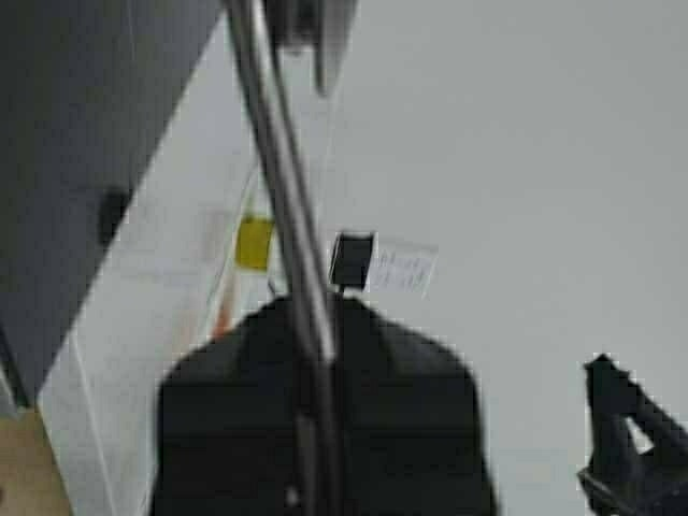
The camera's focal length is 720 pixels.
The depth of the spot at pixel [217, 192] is 74 centimeters.
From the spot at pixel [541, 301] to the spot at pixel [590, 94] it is 42 centimeters.
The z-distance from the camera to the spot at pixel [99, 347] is 44 centimeters.
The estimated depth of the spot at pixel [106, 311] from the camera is 44 centimeters.
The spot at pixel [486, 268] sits 116 centimeters from the camera.
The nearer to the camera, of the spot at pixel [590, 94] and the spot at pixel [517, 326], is the spot at pixel [590, 94].
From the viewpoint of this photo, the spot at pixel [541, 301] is 121 centimeters away.
